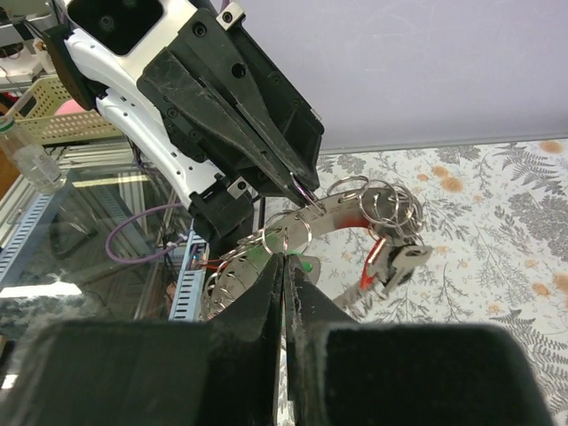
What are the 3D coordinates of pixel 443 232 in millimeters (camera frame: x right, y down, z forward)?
(264, 27, 586)

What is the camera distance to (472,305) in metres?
0.499

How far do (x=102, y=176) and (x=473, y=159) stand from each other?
0.804m

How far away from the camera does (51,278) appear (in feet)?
2.028

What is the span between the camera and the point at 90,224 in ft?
2.290

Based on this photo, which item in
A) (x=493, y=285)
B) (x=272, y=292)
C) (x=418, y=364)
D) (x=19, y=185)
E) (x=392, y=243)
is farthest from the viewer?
(x=19, y=185)

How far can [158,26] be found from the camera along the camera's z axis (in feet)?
0.666

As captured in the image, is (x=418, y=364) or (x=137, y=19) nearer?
(x=418, y=364)

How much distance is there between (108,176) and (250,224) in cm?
38.8

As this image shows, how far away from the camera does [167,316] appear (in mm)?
545

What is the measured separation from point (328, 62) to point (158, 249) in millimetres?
475

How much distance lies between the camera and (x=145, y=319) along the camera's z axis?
1.793 ft

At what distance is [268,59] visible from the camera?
0.706 ft

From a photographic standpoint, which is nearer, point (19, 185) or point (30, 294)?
point (30, 294)

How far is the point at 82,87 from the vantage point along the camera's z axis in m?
0.456

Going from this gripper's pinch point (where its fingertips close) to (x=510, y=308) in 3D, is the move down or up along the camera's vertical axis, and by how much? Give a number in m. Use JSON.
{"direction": "down", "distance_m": 0.112}

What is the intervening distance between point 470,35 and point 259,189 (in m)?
0.609

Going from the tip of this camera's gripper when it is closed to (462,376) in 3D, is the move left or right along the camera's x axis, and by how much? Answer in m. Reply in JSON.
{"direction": "right", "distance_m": 0.016}

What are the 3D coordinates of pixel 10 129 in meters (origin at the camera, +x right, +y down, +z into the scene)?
(-0.526, -0.167, 0.652)

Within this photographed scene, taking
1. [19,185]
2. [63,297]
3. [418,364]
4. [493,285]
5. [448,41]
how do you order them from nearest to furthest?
[418,364], [493,285], [63,297], [448,41], [19,185]

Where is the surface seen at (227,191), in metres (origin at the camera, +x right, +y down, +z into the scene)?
(-0.086, -0.037, 0.503)

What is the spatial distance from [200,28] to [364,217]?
5.39 inches

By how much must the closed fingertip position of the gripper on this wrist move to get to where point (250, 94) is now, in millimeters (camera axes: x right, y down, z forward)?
(-18, -82, 31)

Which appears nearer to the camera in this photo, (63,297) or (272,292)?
(272,292)

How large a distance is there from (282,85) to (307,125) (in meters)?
0.029

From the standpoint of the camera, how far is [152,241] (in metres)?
0.648

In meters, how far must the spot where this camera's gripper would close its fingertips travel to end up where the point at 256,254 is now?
0.019
